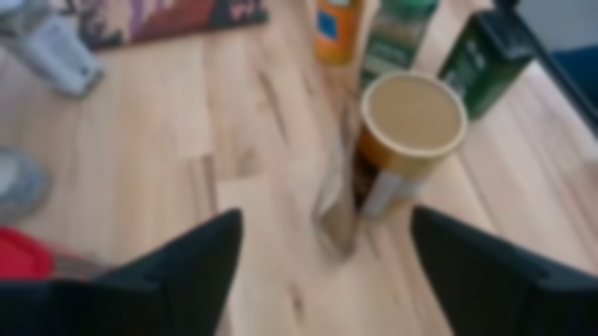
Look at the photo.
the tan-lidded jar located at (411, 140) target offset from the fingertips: right: 4.8 cm, up: 1.6 cm, forward: 6.0 cm
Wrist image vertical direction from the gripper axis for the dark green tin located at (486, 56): up
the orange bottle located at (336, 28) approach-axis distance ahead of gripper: 21.9 cm
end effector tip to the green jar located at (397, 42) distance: 19.5 cm
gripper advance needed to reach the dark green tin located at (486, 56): 16.3 cm
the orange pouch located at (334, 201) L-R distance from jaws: right: 0.9 cm
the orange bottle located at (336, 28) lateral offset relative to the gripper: right: 2.3 cm
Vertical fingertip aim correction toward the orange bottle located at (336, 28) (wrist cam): up
